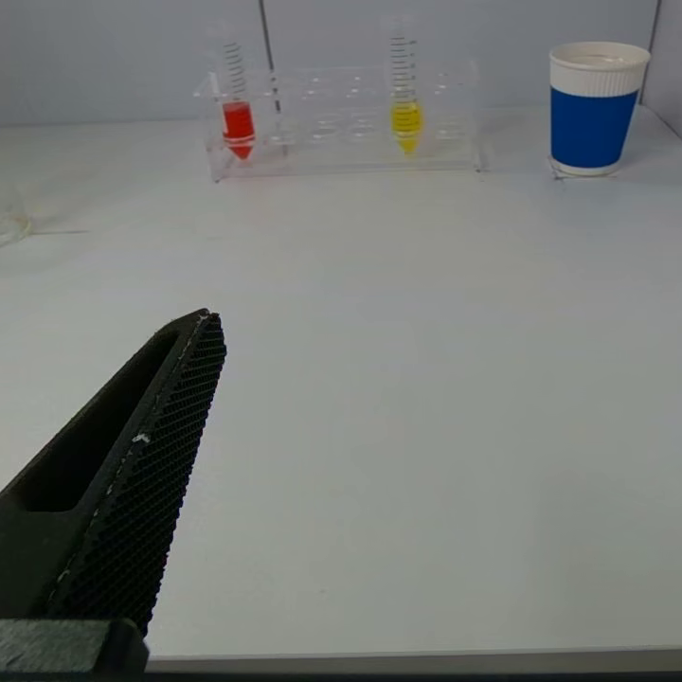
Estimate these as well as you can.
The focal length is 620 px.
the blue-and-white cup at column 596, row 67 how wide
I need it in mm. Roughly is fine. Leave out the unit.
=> 64
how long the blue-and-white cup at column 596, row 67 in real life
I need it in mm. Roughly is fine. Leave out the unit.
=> 111
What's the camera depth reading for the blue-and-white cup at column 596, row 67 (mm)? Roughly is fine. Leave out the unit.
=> 457
